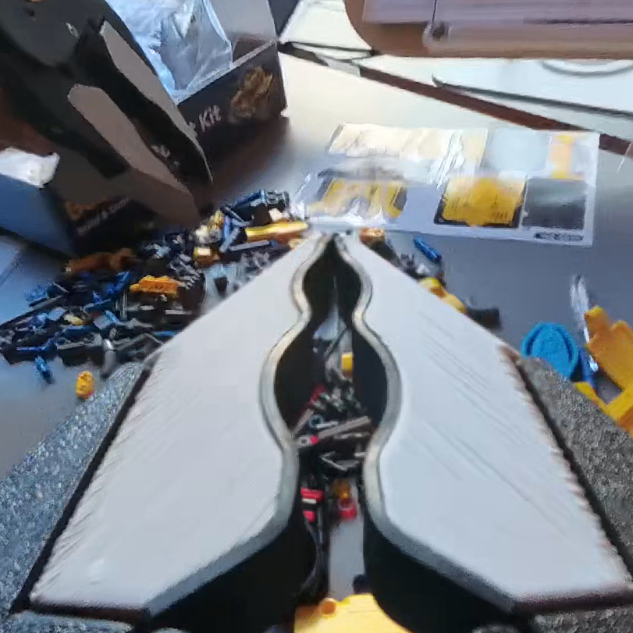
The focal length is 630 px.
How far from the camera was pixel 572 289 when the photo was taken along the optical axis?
320 millimetres

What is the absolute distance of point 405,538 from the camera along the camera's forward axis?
70mm

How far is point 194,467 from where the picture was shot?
8.0 cm

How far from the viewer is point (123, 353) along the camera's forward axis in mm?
339

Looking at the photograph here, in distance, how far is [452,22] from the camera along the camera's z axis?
405mm

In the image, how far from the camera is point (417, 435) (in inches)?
3.30

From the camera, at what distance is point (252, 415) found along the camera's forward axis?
0.09 m

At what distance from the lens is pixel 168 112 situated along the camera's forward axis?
1.108ft

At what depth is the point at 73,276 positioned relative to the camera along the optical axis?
1.309 ft
